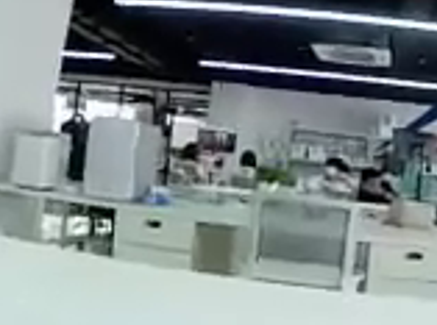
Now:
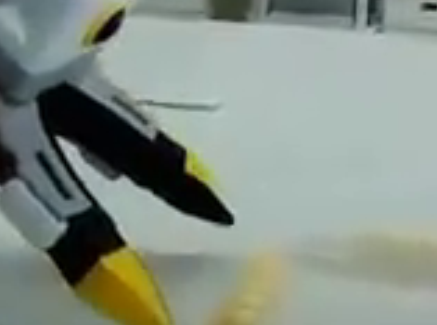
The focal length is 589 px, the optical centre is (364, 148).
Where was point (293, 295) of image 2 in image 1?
out of view
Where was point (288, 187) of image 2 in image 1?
out of view
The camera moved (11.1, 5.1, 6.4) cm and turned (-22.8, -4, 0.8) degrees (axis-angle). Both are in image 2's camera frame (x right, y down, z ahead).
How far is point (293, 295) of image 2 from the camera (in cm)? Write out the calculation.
In image 1: out of view, so can't triangulate
Depth by eye: about 30.7 cm
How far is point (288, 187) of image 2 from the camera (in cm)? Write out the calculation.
In image 1: out of view, so can't triangulate
Depth by eye: about 44.8 cm
